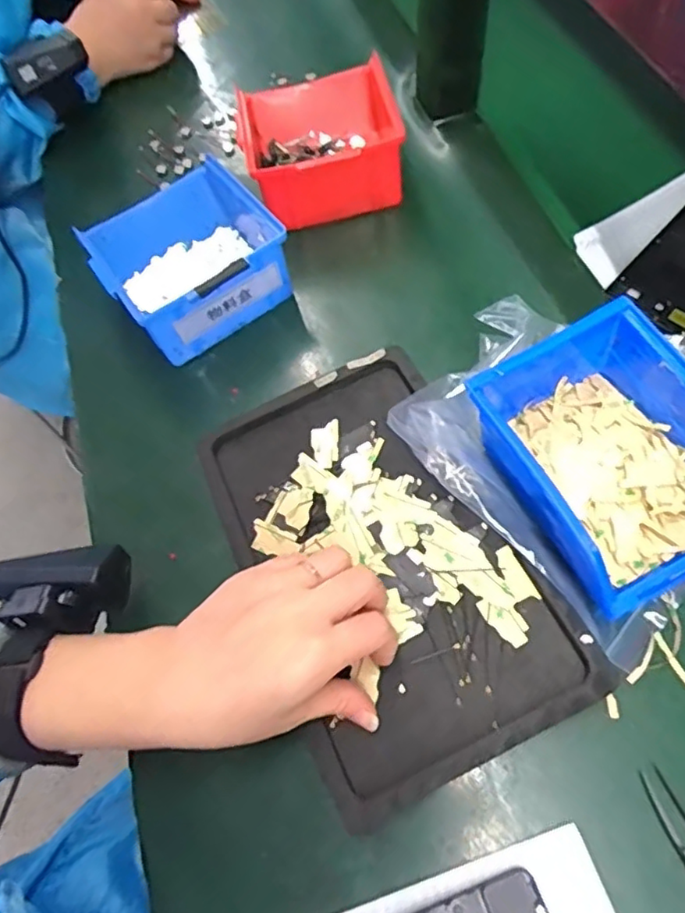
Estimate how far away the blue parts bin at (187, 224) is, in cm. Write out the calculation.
Edges: (121, 305), (269, 211)
Real span ≈ 13.6 cm
Span in the image = √((269 - 121)² + (305 - 211)²) = 175 px
Focal length ≈ 610 px
Depth = focal length · real span / span in the image = 610 · 13.6 / 175 = 47.4 cm
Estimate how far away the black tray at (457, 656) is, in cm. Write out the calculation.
Edges: (283, 395), (488, 762)
Real span ≈ 25.3 cm
Span in the image = √((488 - 283)² + (762 - 395)²) = 420 px
Depth = focal length · real span / span in the image = 610 · 25.3 / 420 = 36.7 cm
